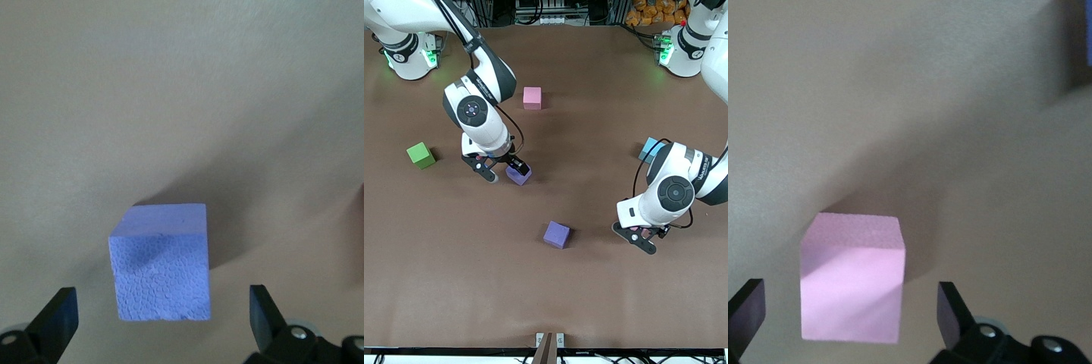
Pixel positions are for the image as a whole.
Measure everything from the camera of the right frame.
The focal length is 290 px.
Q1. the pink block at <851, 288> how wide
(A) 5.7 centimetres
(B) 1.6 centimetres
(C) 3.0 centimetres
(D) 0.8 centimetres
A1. (A)

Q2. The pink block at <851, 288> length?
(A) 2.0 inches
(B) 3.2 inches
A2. (B)

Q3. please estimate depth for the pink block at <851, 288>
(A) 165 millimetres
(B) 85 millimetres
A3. (A)

